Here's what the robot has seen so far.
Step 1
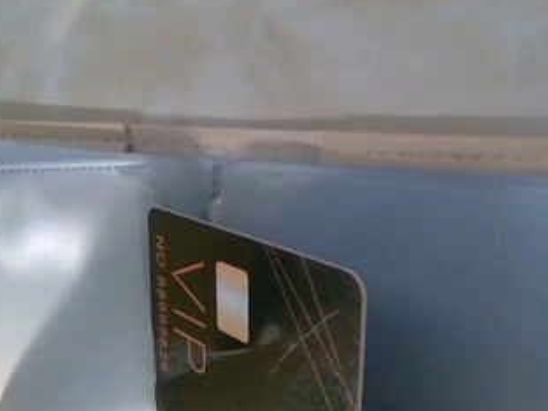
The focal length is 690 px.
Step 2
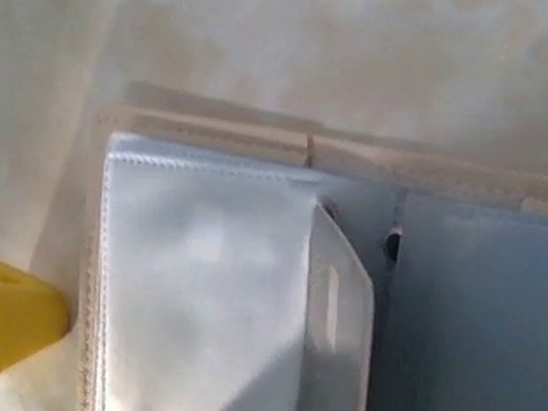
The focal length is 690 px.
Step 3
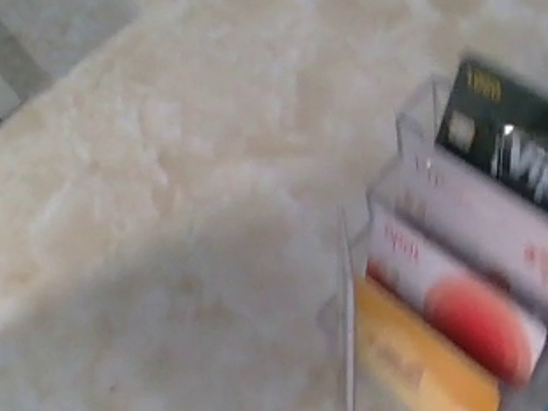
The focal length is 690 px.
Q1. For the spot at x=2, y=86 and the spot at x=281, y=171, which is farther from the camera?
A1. The spot at x=2, y=86 is more distant.

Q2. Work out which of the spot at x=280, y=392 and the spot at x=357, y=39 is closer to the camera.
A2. The spot at x=280, y=392 is in front.

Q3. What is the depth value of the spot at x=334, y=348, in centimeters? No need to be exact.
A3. Somewhere near 33 centimeters.

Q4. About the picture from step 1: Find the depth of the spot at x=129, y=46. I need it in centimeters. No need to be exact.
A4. Roughly 15 centimeters from the viewpoint.

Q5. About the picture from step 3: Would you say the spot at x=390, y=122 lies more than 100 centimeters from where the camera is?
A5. No

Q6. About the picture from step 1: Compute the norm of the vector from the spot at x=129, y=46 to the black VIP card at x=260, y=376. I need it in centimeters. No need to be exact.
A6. The distance is about 7 centimeters.

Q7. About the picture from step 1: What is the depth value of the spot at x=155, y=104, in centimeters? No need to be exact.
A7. The spot at x=155, y=104 sits about 14 centimeters away.

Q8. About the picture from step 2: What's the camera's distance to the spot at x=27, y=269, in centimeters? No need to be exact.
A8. Roughly 20 centimeters from the viewpoint.

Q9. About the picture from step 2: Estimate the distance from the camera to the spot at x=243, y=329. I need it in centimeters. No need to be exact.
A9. Roughly 13 centimeters from the viewpoint.

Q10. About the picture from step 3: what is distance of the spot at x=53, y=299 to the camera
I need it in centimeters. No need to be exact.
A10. I'd estimate 41 centimeters.

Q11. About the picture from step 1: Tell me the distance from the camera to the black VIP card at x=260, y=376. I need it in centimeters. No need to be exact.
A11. I'd say 11 centimeters.

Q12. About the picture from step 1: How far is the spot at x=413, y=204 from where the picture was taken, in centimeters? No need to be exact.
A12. Approximately 11 centimeters.

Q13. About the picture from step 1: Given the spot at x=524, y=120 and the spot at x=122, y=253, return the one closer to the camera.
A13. The closer one is the spot at x=524, y=120.

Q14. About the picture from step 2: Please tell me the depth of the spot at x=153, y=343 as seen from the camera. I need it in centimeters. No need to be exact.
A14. 15 centimeters.

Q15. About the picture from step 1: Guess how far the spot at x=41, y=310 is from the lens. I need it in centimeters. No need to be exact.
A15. Close to 15 centimeters.

